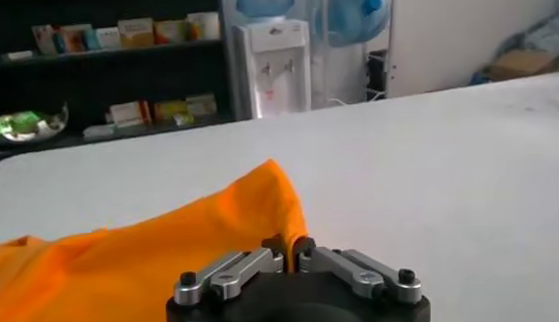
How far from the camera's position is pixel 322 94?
201.2cm

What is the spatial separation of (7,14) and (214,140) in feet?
5.267

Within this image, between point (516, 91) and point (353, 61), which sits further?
point (353, 61)

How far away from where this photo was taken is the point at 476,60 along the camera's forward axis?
2210 millimetres

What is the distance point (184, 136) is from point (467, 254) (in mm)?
441

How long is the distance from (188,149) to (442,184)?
0.353 metres

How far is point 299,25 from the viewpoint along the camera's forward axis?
4.747 feet

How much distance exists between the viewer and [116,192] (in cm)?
40.8

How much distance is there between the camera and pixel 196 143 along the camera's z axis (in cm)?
52.6

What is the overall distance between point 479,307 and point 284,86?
1427 mm

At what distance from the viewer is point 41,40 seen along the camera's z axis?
1.497 meters

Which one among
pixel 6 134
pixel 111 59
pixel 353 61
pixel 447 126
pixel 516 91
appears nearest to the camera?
pixel 447 126

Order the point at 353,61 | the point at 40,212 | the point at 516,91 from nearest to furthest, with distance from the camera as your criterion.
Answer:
the point at 40,212, the point at 516,91, the point at 353,61

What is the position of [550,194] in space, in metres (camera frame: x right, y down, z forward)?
(0.277, 0.034, 0.340)

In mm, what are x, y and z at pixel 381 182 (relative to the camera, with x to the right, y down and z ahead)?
(119, 24, 385)

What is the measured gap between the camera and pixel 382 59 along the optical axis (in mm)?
1840

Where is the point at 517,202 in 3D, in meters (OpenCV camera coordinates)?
(0.237, 0.041, 0.332)

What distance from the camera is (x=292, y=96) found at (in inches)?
63.53

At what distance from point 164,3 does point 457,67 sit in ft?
6.055

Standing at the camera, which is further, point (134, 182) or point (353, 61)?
point (353, 61)

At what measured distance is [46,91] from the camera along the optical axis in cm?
161.3

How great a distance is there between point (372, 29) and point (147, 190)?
4.496 feet

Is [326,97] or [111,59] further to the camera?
[326,97]
